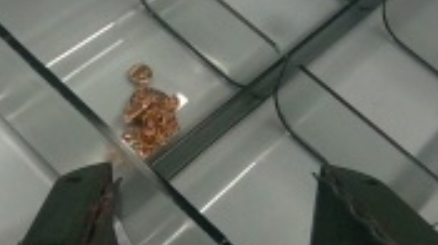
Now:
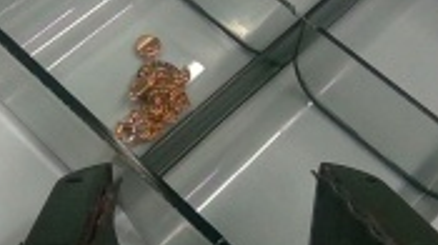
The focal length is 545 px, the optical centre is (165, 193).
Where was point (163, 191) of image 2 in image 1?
[167, 191]
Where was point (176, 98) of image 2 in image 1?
[167, 122]
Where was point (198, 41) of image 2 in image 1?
[187, 73]
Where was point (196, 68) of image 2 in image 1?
[184, 98]
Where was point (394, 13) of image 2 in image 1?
[359, 59]
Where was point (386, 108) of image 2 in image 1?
[355, 139]
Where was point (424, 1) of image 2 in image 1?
[384, 50]
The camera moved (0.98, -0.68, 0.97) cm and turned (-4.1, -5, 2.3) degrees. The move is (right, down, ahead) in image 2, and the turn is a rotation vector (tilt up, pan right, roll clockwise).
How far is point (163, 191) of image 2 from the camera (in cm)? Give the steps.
Match in image 1: (167, 191)
Lens distortion: small
Without the rotation = (167, 191) rotated by (4.1, 5, -2.3) degrees = (214, 151)
Shift in x = 214 - 163 = 51 px
Pixels from centre = 214 - 165 = 49 px
Depth = (focal length * move right - pixels from centre * move ahead) / shift = (545 * 0.98 - 49 * 0.97) / 51 = (534.1 - 47.53) / 51 = 486.57 / 51 = 9.5 cm
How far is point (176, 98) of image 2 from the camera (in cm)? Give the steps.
Match in image 1: (167, 122)
Lens distortion: small
Without the rotation = (167, 122) rotated by (4.1, 5, -2.3) degrees = (211, 81)
Shift in x = 211 - 176 = 35 px
Pixels from centre = 211 - 165 = 46 px
Depth = (focal length * move right - pixels from centre * move ahead) / shift = (545 * 0.98 - 46 * 0.97) / 35 = (534.1 - 44.62) / 35 = 489.48 / 35 = 14.0 cm
